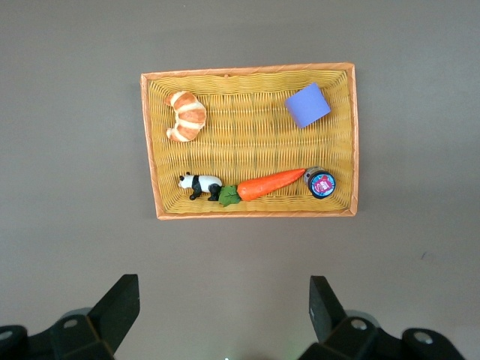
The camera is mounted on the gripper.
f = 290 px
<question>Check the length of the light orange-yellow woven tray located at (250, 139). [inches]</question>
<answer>Approx. 15.7 inches.</answer>
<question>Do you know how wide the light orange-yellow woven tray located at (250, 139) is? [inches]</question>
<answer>Approx. 11.0 inches.</answer>
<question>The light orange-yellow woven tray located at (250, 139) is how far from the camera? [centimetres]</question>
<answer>Approx. 60.6 centimetres.</answer>
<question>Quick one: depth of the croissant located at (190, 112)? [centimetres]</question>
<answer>Approx. 55.8 centimetres.</answer>
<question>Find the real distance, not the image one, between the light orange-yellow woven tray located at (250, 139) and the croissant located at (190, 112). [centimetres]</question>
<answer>Approx. 13.3 centimetres.</answer>
